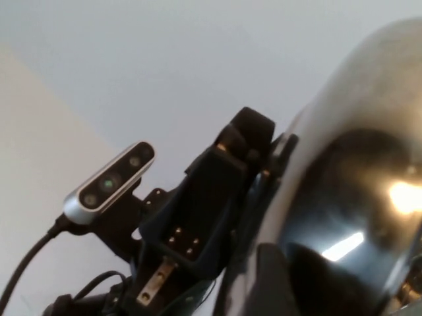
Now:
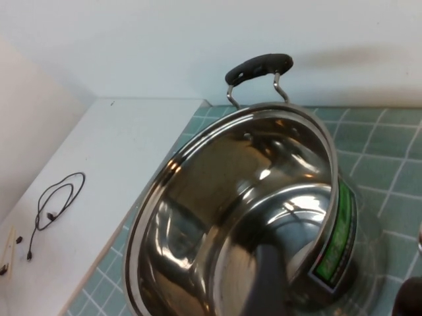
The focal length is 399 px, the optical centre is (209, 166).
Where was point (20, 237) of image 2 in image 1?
out of view
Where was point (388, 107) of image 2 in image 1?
out of view
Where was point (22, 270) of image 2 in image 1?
out of view
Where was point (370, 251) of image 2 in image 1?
out of view
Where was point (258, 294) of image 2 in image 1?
on the gripper
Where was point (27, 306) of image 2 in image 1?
out of view
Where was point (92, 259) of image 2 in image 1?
out of view
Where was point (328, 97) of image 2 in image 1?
out of view
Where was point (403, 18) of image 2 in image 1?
out of view
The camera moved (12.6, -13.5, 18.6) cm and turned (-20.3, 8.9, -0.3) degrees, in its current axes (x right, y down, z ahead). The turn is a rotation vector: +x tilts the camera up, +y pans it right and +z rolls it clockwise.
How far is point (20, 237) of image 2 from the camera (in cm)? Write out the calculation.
Match in image 1: out of view, so can't triangulate
Estimated depth ≈ 93.5 cm
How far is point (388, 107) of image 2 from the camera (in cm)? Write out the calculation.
Match in image 1: out of view, so can't triangulate
Estimated depth ≈ 47.6 cm
